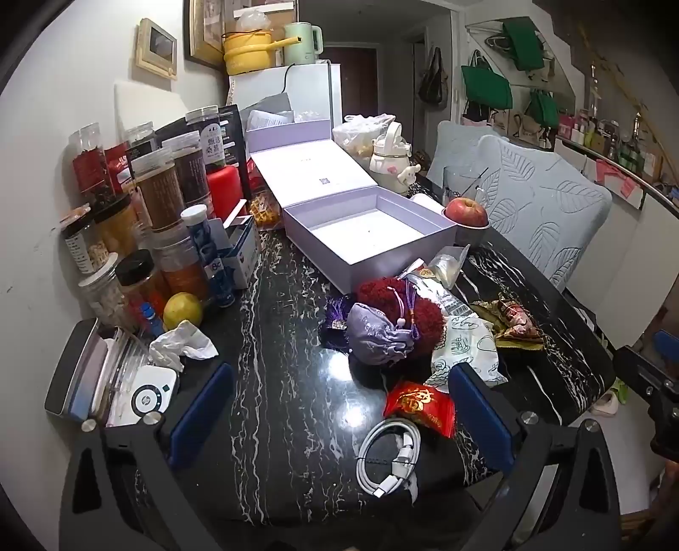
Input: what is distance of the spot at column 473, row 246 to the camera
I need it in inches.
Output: roughly 16.7 inches
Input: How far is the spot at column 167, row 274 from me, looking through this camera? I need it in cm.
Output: roughly 29.7 centimetres
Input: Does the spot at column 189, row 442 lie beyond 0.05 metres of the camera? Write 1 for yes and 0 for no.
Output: 1
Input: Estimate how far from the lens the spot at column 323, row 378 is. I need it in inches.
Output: roughly 10.2 inches
